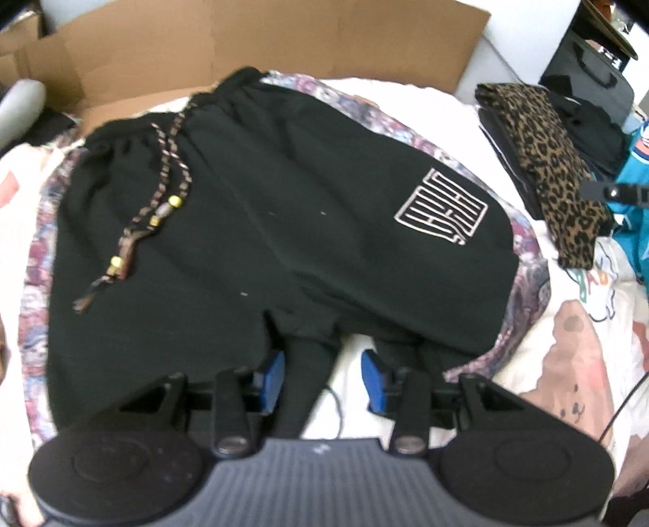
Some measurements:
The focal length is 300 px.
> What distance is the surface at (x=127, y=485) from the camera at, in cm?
3.9
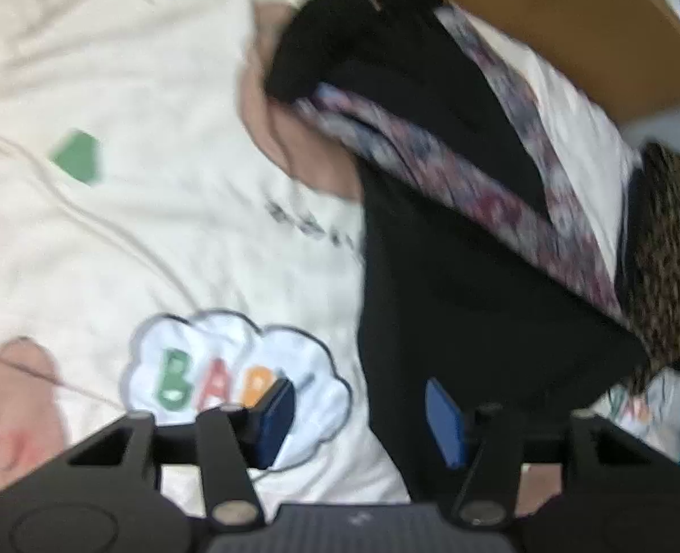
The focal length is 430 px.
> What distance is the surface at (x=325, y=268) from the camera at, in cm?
33.1
